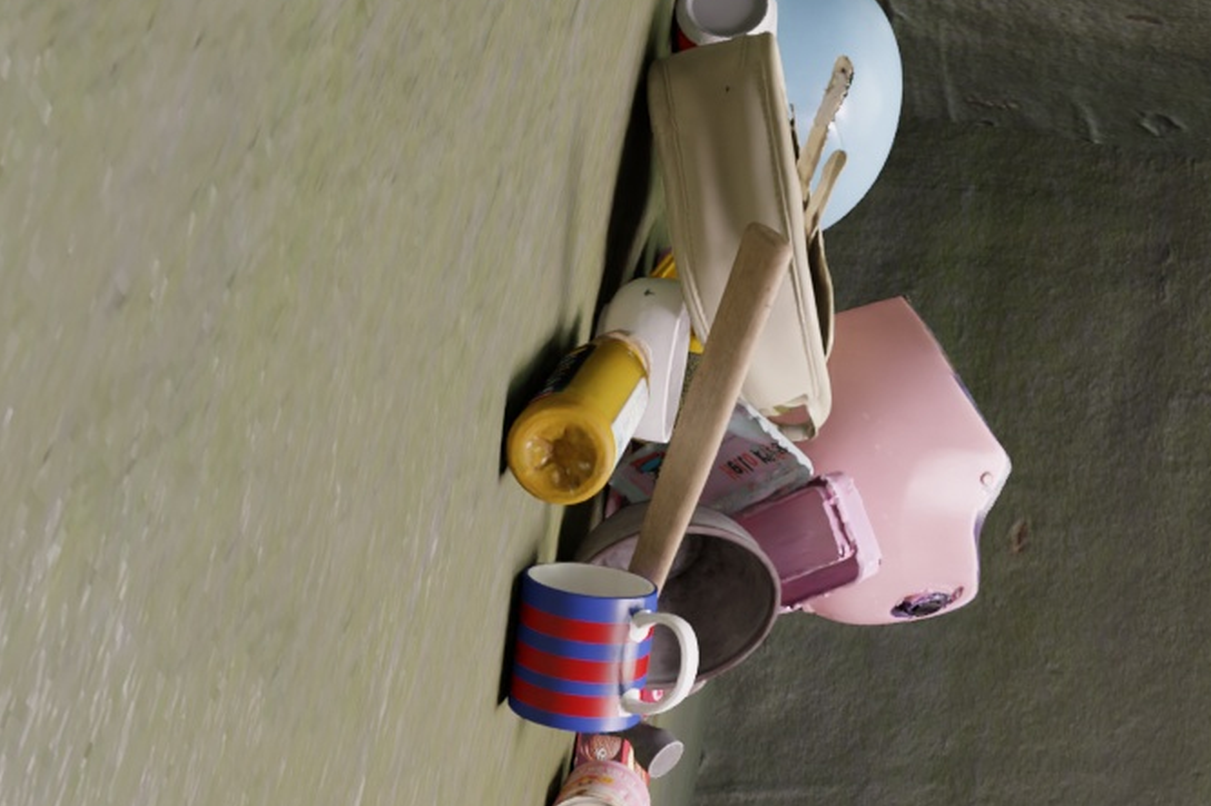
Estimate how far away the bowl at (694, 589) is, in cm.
108.0
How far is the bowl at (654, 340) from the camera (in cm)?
105.3
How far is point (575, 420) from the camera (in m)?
0.86
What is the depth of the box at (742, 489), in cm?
112.4
